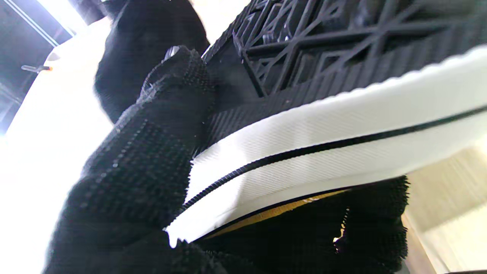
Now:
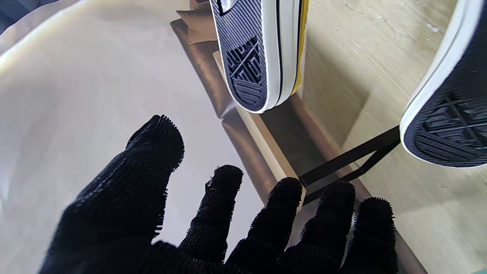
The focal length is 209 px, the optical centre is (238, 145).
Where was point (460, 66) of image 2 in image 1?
moved
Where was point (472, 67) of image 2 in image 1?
moved
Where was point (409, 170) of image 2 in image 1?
out of view
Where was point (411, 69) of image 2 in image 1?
out of view
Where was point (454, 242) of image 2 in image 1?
out of view
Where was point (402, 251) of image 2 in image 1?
out of view
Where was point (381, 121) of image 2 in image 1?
out of view
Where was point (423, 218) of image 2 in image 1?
out of view
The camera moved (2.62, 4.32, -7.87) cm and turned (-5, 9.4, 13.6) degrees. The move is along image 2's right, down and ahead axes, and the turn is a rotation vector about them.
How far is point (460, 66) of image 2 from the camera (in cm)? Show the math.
Same point in image 1: it moved, so can't triangulate
Depth by eye ≈ 11.0 cm
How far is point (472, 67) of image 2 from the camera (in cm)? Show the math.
Same point in image 1: it moved, so can't triangulate
Depth by eye ≈ 10.8 cm
